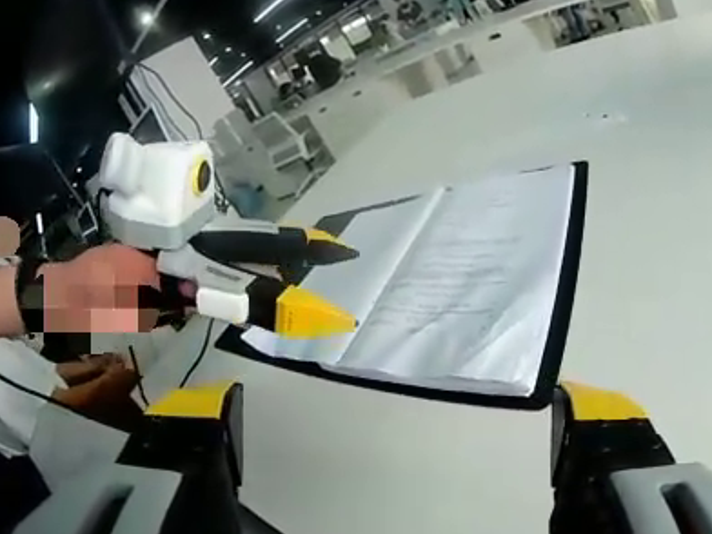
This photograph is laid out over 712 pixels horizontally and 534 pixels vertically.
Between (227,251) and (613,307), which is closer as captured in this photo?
(613,307)

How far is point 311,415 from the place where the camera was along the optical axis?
33.7 cm

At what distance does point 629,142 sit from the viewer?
14.39 inches

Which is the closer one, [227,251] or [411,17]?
[227,251]

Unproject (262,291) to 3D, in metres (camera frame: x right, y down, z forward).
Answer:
(-0.057, 0.016, 0.231)

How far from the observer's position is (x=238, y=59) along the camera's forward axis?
4.537 metres

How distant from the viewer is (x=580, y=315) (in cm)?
25.4

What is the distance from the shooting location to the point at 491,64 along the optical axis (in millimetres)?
2123

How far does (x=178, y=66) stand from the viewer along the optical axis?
405.9 cm

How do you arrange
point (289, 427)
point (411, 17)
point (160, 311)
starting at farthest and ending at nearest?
1. point (411, 17)
2. point (289, 427)
3. point (160, 311)

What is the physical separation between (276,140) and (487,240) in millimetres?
3356

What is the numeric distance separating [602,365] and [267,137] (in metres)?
3.622

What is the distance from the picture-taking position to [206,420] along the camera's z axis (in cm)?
7.6

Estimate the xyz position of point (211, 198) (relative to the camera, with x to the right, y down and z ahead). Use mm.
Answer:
(-110, -49, 274)

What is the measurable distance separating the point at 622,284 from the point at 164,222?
331mm

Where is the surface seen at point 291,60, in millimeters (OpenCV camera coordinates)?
(-935, -2785, 4660)

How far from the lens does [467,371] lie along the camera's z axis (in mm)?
259

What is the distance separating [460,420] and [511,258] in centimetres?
16.2

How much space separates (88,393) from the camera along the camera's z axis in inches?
48.01

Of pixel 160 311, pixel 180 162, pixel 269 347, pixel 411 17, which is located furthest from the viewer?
pixel 411 17

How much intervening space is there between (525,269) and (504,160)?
0.261m

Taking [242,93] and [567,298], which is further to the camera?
[242,93]

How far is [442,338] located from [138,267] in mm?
237
